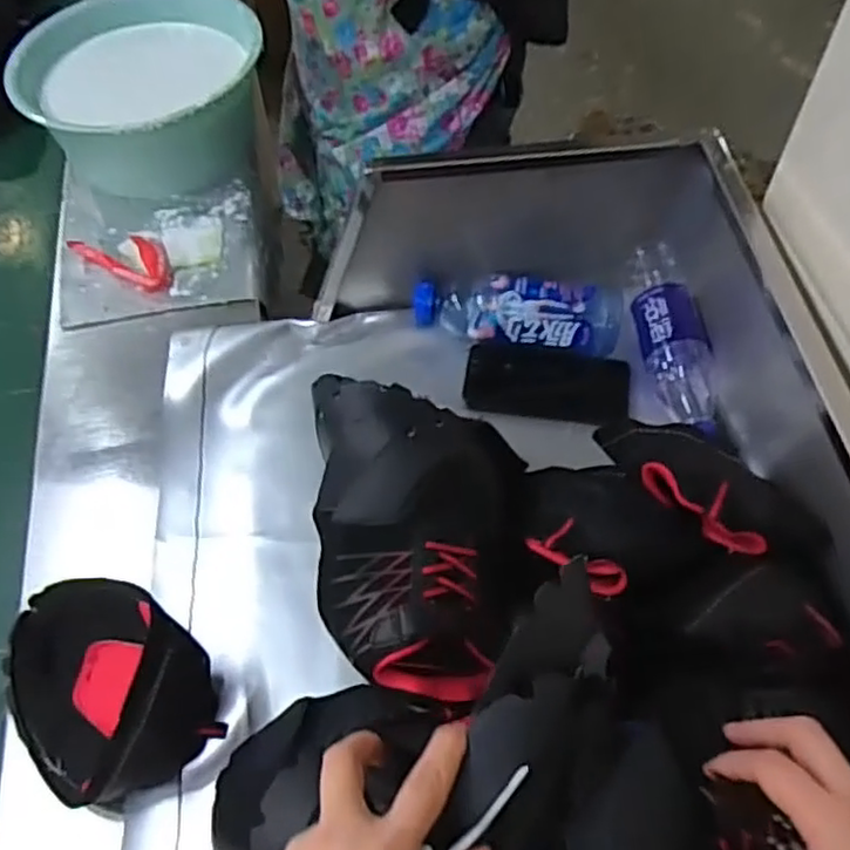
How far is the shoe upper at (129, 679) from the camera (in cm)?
60.9
